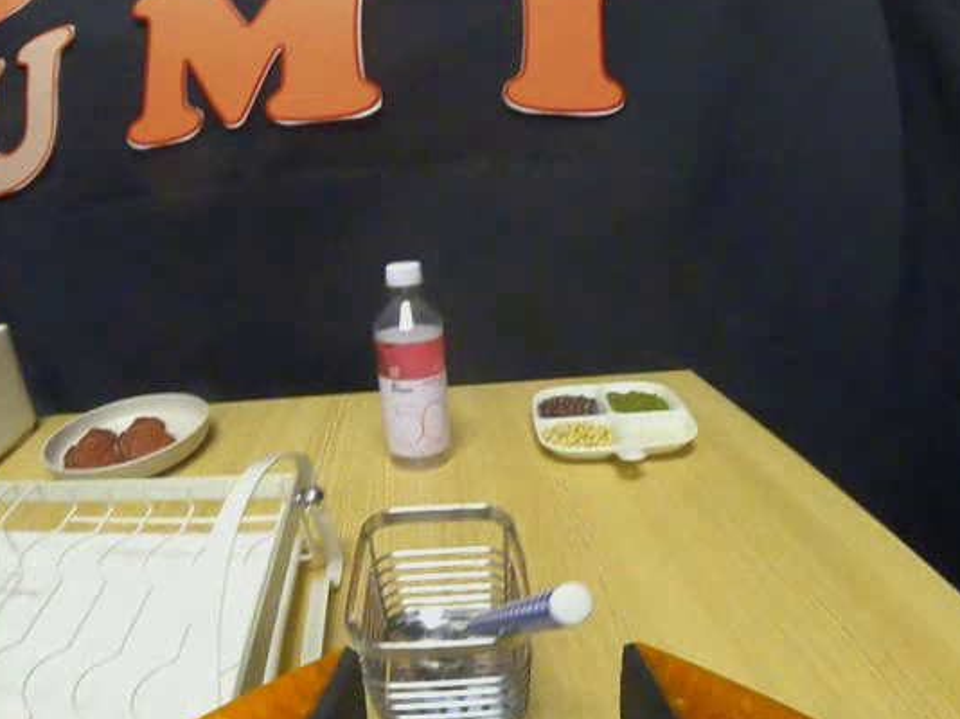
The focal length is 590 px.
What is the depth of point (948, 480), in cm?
55.9
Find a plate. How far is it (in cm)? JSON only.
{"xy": [576, 435], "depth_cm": 52.5}
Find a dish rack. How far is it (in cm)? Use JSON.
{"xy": [56, 612], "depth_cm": 29.0}
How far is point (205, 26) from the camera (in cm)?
52.8
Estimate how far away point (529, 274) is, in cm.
71.7
